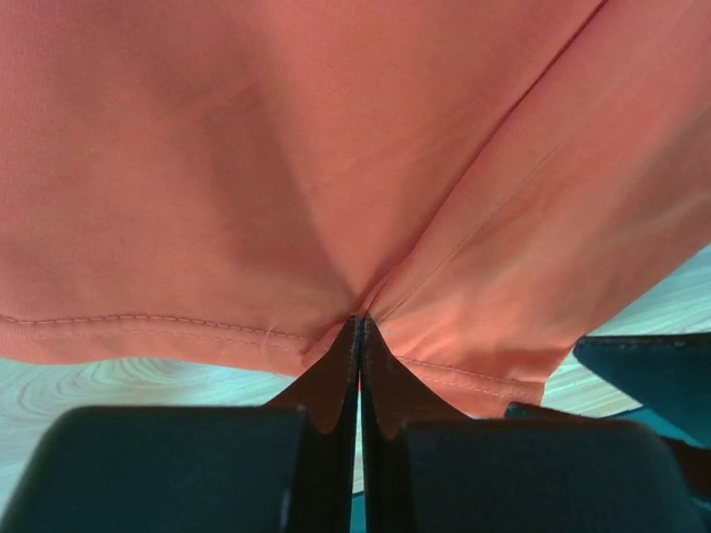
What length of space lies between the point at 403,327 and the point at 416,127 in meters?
0.072

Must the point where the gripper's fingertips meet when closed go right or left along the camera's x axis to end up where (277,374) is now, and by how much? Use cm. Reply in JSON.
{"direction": "left", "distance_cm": 3.3}

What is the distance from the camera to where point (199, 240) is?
116 millimetres

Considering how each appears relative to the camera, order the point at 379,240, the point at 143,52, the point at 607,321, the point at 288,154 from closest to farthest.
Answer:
the point at 143,52, the point at 288,154, the point at 379,240, the point at 607,321

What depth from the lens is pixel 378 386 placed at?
8.7 cm

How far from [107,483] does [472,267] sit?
0.404ft

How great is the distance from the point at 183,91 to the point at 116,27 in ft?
0.052

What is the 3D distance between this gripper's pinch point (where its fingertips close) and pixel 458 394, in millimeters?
61

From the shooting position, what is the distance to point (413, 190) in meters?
0.119

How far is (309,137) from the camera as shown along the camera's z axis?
4.06 inches

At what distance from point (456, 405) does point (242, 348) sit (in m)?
0.093

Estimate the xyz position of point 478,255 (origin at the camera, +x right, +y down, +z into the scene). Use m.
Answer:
(0.036, -0.004, 0.137)

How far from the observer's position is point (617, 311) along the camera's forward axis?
17.2 centimetres

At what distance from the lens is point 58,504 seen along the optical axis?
0.029m

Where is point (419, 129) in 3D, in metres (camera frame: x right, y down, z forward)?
(0.014, -0.035, 0.107)

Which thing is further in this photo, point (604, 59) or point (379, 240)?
point (379, 240)

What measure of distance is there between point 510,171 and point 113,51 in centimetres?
9.6

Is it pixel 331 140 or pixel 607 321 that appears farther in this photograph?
pixel 607 321

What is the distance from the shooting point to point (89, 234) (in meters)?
0.109

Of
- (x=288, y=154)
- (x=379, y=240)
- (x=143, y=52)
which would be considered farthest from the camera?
(x=379, y=240)

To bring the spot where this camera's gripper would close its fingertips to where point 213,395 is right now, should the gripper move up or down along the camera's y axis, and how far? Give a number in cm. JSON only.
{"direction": "down", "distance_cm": 3.0}

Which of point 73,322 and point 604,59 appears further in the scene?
point 73,322

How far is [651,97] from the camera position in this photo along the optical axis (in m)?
0.111

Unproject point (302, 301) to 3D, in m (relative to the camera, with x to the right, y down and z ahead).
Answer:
(-0.019, 0.010, 0.136)

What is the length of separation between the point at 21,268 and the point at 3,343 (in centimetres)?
2.7

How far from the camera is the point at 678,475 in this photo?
0.031m

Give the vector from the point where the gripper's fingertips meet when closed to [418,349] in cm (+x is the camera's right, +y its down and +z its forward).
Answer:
(2.2, 1.0, 1.7)
